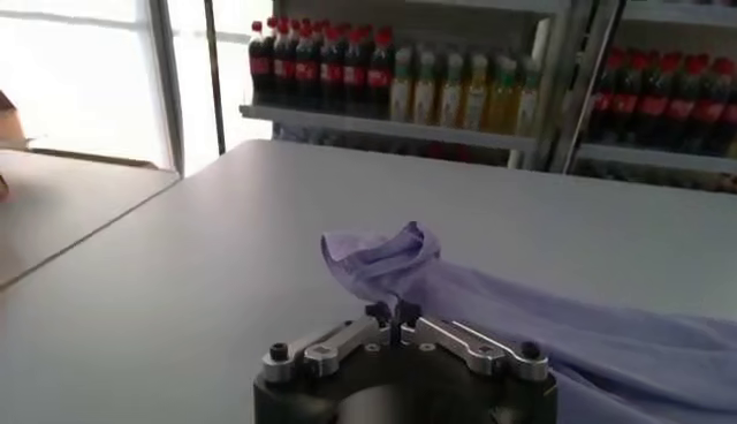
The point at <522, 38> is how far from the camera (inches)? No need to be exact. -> 50 in or so.
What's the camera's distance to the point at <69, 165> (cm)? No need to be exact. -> 51 cm or so.
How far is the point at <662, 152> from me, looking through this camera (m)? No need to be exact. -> Around 1.05 m.
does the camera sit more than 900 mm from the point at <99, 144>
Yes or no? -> Yes
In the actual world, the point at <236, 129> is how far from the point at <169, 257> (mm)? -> Roughly 1527 mm.
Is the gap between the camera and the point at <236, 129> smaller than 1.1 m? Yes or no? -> No
